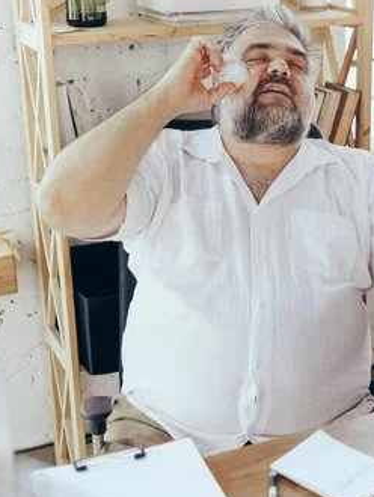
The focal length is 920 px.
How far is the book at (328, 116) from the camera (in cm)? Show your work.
Opposite edges: (328, 86), (327, 139)
Real size ≈ 13.7 cm
Size in the image = √((328 - 327)² + (139 - 86)²) = 53 px
Depth = focal length · real size / size in the image = 920 · 13.7 / 53 = 237.8 cm
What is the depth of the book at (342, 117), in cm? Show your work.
Opposite edges: (341, 85), (337, 144)
Real size ≈ 15.3 cm
Size in the image = √((341 - 337)² + (144 - 85)²) = 59 px
Depth = focal length · real size / size in the image = 920 · 15.3 / 59 = 238.6 cm
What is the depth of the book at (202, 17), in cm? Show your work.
Opposite edges: (139, 13), (251, 14)
Real size ≈ 25.7 cm
Size in the image = √((251 - 139)² + (14 - 13)²) = 112 px
Depth = focal length · real size / size in the image = 920 · 25.7 / 112 = 211.1 cm
